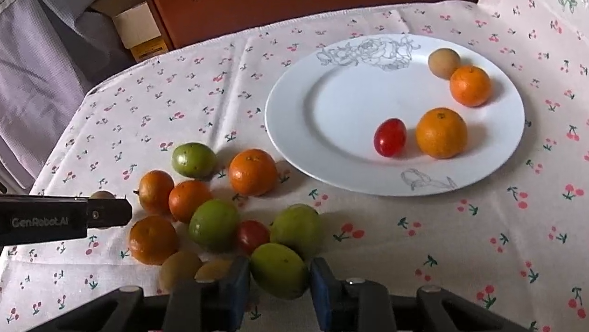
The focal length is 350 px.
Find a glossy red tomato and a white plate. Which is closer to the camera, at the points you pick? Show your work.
Glossy red tomato: pixel (389, 137), depth: about 21.2 cm
White plate: pixel (328, 113), depth: about 26.8 cm
Compare the depths: 21.2 < 26.8
Closer: glossy red tomato
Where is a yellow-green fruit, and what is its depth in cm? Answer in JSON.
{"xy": [278, 269], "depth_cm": 13.7}
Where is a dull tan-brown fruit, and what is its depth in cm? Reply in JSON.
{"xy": [445, 62], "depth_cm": 24.9}
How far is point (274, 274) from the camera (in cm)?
13.6
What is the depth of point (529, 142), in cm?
20.2
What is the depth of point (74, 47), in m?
0.51
